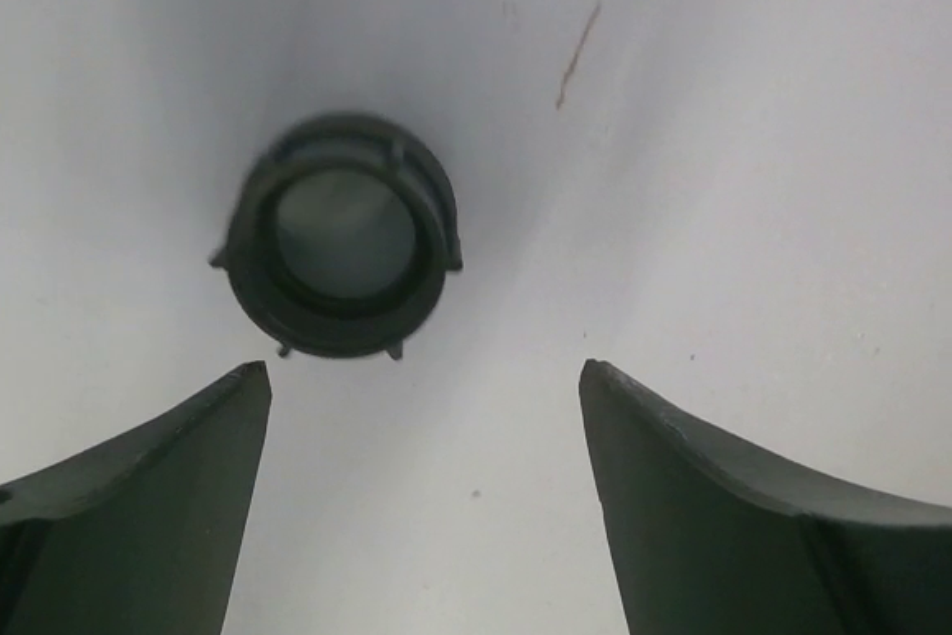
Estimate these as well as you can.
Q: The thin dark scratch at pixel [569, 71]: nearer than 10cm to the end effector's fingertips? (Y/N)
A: Y
